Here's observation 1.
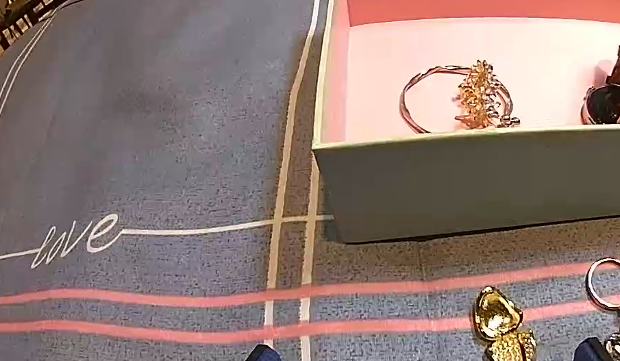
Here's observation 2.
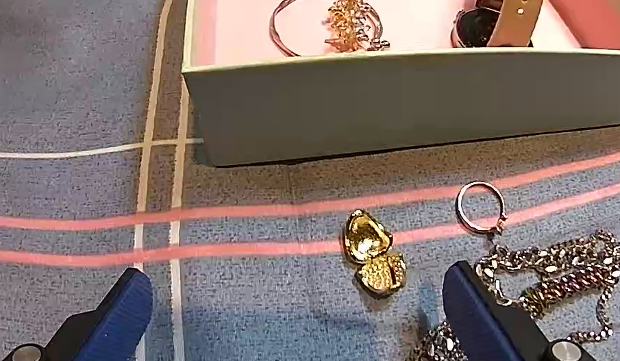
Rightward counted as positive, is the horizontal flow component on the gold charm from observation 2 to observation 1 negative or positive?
positive
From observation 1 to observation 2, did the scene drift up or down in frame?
up
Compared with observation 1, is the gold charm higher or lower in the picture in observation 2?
higher
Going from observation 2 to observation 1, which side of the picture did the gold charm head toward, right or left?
right
